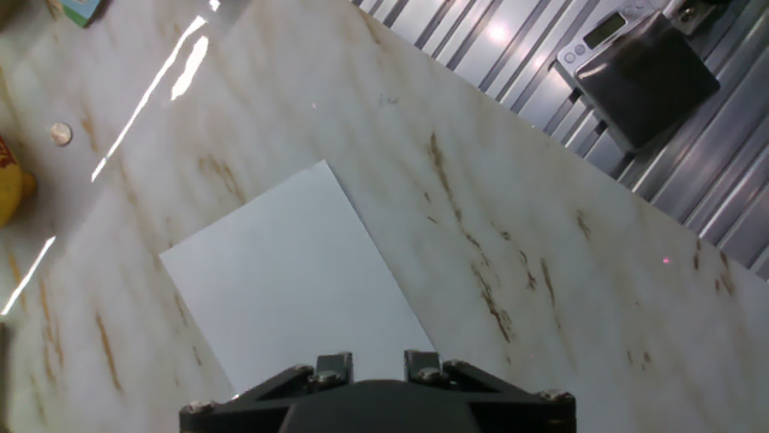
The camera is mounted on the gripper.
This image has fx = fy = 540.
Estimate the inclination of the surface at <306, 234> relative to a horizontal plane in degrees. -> about 1°
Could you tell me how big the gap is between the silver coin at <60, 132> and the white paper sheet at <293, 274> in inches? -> about 6 inches
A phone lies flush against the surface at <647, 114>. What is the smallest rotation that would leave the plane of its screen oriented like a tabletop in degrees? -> about 3°
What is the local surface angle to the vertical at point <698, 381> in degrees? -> about 90°
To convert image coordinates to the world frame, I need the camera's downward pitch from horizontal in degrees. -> about 84°
